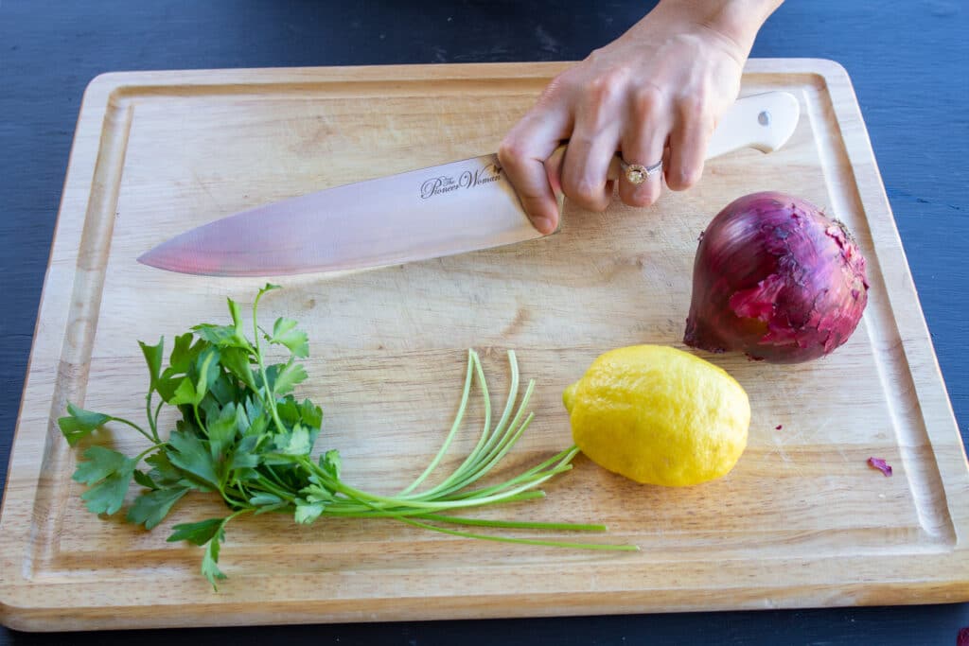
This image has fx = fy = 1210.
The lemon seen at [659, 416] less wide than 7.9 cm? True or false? true
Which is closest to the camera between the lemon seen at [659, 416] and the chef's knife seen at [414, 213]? the lemon
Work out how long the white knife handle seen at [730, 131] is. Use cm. ~13.2 cm
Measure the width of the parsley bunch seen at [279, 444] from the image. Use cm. ~13.4 cm
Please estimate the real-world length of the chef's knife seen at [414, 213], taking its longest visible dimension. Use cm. ~33.5 cm
